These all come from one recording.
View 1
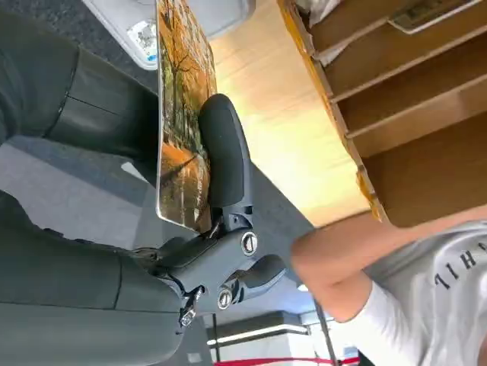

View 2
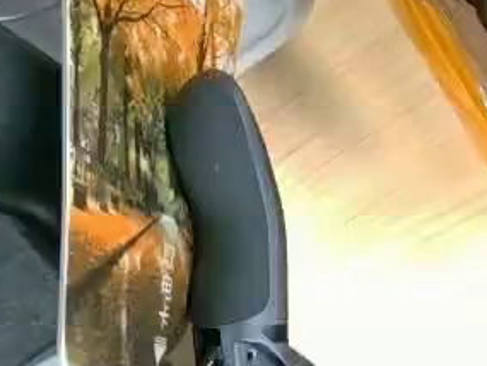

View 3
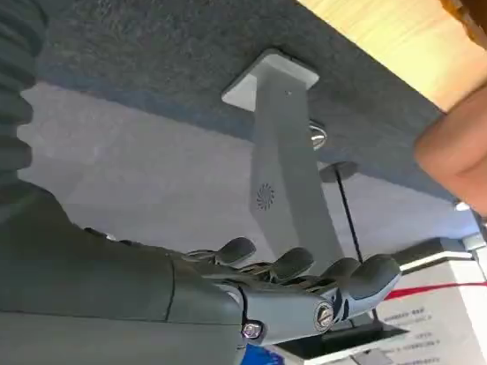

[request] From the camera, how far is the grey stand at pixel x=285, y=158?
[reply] 130.0 cm
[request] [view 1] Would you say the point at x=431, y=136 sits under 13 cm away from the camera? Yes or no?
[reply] No
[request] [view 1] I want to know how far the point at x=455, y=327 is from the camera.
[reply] 65.9 cm
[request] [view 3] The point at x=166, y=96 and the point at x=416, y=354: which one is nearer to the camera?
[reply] The point at x=166, y=96
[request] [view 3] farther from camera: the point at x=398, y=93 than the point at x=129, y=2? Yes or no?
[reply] Yes
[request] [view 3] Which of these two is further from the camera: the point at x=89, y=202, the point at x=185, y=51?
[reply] The point at x=89, y=202
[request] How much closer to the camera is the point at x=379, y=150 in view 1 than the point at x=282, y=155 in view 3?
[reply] 103.5 cm
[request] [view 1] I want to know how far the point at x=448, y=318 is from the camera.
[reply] 66.1 cm
